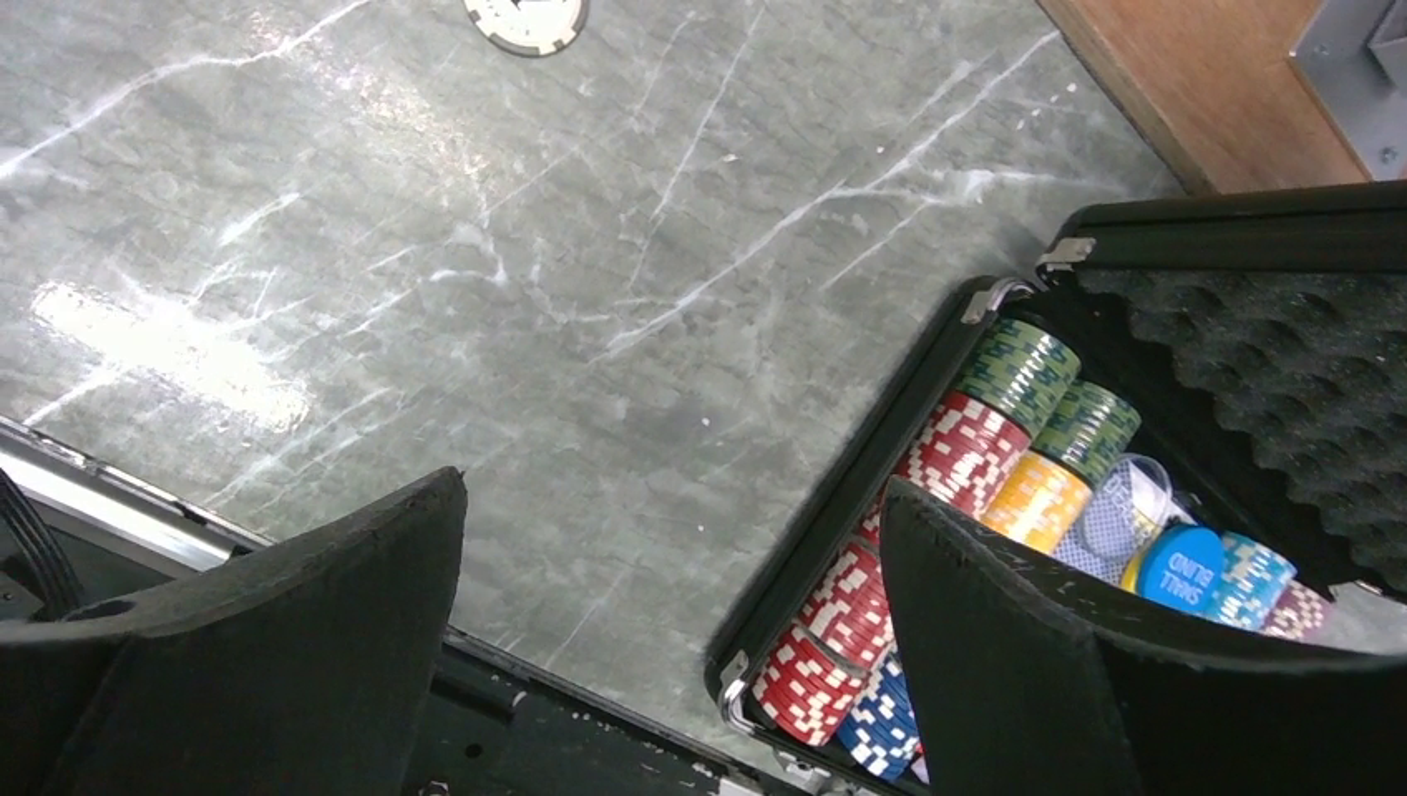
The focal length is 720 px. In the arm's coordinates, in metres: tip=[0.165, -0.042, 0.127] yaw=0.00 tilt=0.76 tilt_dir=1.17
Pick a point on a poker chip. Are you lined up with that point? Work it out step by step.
Poker chip: at (1022, 365)
Where the gripper would land, going straight down: (570, 385)
Gap right in the picture ≈ 0.162 m
Gap up in the picture ≈ 0.008 m
Picture right, in the arm's axes = (cos(yaw), sin(yaw)) = (cos(0.00), sin(0.00)) = (1.000, 0.000)
Picture up, in the arm's axes = (-sin(yaw), cos(yaw)) = (0.000, 1.000)
Move = gap right · picture right + gap up · picture up = 0.162 · (1.000, 0.000) + 0.008 · (0.000, 1.000) = (0.162, 0.008) m
Goal = tip + move = (0.165, -0.042) + (0.162, 0.008) = (0.327, -0.034) m
Length of the move = √(0.162² + 0.008²) = 0.162 m
Lined up (within 0.02 m)? 0.162 ≥ 0.02, so no
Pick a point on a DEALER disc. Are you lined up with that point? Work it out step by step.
DEALER disc: at (545, 32)
Where the gripper would land, going straight down: (570, 385)
Gap right in the picture ≈ -0.006 m
Gap up in the picture ≈ 0.118 m
Picture right, in the arm's axes = (cos(yaw), sin(yaw)) = (cos(0.00), sin(0.00)) = (1.000, 0.000)
Picture up, in the arm's axes = (-sin(yaw), cos(yaw)) = (0.000, 1.000)
Move = gap right · picture right + gap up · picture up = -0.006 · (1.000, 0.000) + 0.118 · (0.000, 1.000) = (-0.006, 0.118) m
Goal = tip + move = (0.165, -0.042) + (-0.006, 0.118) = (0.159, 0.076) m
Length of the move = √((-0.006)² + 0.118²) = 0.118 m
Lined up (within 0.02 m)? 0.118 ≥ 0.02, so no
